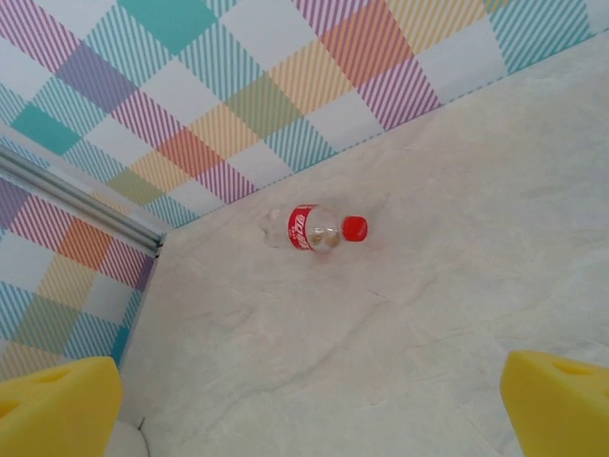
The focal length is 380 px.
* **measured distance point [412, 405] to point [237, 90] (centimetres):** 45.7
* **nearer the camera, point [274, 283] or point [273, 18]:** point [273, 18]
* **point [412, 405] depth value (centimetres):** 34.5
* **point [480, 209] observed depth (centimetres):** 40.3
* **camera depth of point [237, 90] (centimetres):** 54.8
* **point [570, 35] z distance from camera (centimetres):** 44.2
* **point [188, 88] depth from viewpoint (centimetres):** 55.3
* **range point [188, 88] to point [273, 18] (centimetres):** 16.9
